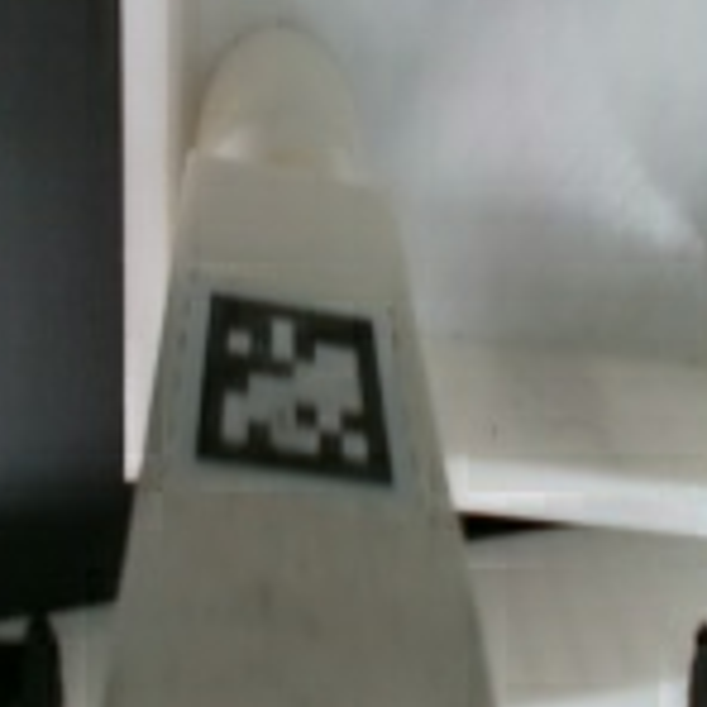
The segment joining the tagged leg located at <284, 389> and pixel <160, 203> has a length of 0.05 m.
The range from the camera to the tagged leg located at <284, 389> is 0.08 m.
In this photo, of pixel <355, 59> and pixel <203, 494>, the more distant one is pixel <355, 59>.
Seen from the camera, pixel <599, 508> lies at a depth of 0.14 m.
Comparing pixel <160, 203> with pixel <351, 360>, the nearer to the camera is pixel <351, 360>.
